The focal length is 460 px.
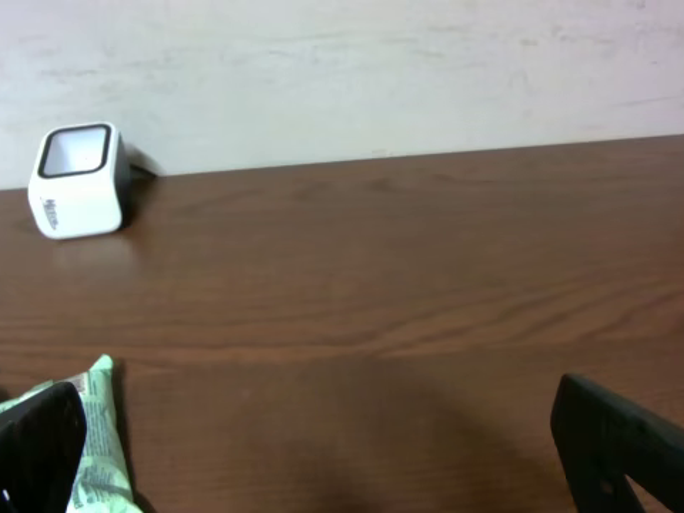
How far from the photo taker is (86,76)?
50.5cm

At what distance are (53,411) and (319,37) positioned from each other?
1.637 ft

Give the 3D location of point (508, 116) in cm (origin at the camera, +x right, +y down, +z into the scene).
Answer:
(19.7, -16.8, 56.5)

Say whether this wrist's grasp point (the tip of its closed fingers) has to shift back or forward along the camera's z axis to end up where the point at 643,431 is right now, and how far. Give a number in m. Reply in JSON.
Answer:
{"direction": "back", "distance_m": 0.020}

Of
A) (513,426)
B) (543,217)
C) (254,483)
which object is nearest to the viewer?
(254,483)

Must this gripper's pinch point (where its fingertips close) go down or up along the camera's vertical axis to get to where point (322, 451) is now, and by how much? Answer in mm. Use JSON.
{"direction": "down", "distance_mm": 76}

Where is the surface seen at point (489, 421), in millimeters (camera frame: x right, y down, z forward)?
(85, 95, 274)

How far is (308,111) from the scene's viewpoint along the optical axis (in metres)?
0.545

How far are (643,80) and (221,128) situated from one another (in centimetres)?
49.5

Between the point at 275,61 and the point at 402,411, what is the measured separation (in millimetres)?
403

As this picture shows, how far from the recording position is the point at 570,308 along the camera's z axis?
34.9 cm

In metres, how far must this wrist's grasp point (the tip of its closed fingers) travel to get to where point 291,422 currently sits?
0.196

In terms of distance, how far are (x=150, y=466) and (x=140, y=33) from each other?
0.443 meters

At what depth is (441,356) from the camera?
31.6 cm

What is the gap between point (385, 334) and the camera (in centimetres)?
33.5

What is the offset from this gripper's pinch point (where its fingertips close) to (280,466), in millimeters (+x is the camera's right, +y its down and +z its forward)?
(-28, 82, 160)

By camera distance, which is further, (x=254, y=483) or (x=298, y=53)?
(x=298, y=53)

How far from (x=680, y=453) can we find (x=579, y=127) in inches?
23.39

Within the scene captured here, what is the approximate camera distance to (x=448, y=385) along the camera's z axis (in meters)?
0.296

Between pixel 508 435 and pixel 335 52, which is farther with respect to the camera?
pixel 335 52

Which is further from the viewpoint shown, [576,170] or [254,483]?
[576,170]

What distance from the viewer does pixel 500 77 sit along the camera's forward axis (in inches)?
21.23

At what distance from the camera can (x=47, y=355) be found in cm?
33.2

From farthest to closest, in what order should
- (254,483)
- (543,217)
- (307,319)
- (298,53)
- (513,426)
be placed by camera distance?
(298,53) → (543,217) → (307,319) → (513,426) → (254,483)

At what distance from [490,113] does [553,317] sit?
1.010ft

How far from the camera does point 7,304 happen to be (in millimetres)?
384

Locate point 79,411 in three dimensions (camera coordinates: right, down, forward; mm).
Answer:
(-53, 31, 89)
